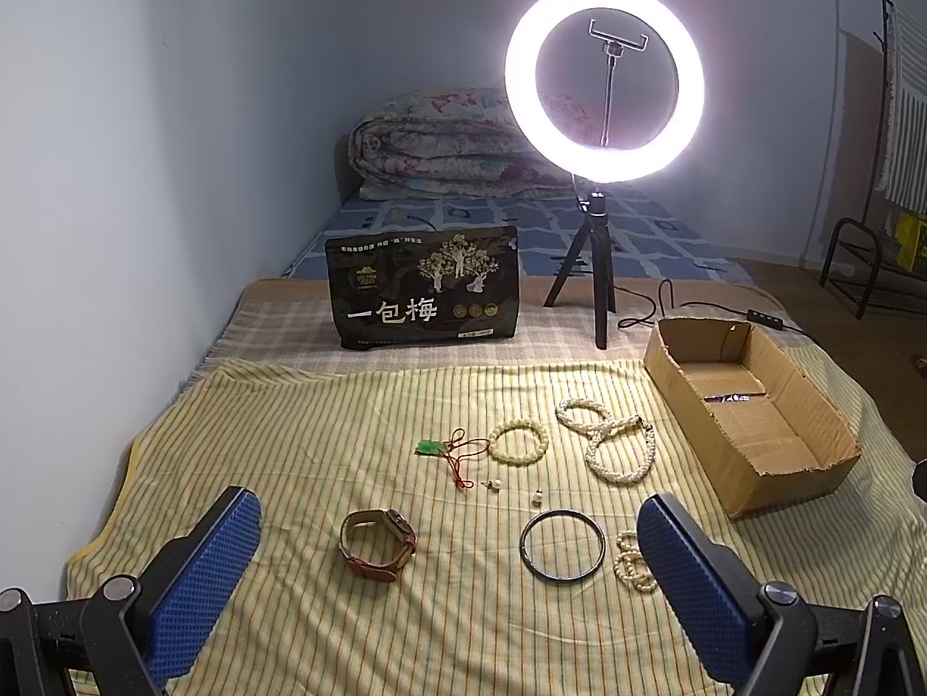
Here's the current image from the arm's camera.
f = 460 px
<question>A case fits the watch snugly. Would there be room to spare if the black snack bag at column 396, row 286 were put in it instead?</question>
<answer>no</answer>
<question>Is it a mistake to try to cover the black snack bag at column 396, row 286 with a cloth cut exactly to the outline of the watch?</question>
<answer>yes</answer>
